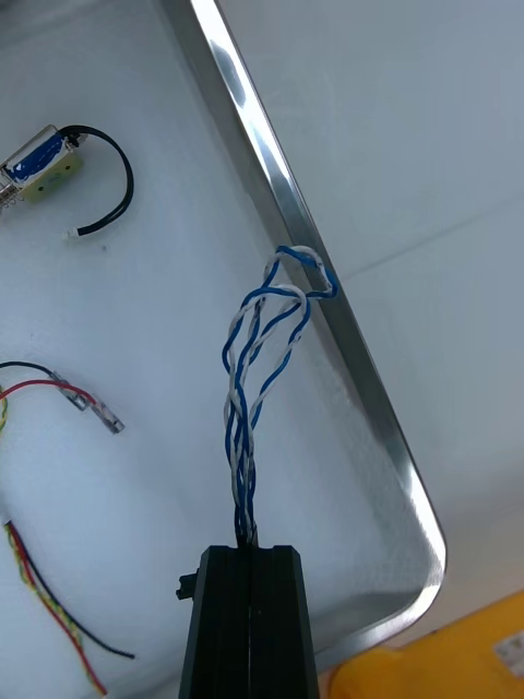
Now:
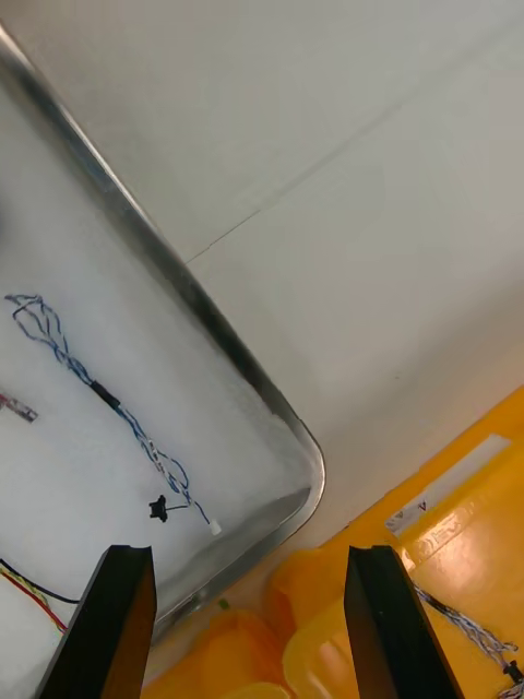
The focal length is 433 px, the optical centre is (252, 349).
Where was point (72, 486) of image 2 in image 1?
[142, 517]
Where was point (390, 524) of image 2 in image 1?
[502, 653]
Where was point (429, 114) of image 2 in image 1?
out of view
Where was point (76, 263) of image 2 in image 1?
[211, 262]
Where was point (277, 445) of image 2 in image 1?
[384, 522]
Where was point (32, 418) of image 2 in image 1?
[117, 430]
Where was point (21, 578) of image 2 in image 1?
[60, 609]
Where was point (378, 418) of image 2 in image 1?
[501, 515]
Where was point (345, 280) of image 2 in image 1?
[505, 347]
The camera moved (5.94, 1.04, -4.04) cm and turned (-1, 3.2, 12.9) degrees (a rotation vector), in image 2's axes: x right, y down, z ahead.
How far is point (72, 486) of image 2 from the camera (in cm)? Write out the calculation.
In image 1: (142, 517)
Lens distortion: small
With the camera's turn undone = (142, 517) rotated by (1, -3.2, -12.9) degrees = (157, 534)
Shift in x = 157 - 72 = 85 px
Pixels from centre = 157 - 252 = -95 px
Depth = (focal length × move right - pixels from centre × move ahead) / shift = (433 × 5.94 - (-95) × (-4.04)) / 85 = (2572.02 - 383.8) / 85 = 2188.22 / 85 = 25.7 cm
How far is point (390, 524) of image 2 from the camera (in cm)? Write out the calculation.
In image 1: (502, 653)
Lens distortion: too large to triangulate
Depth ≈ 26.6 cm
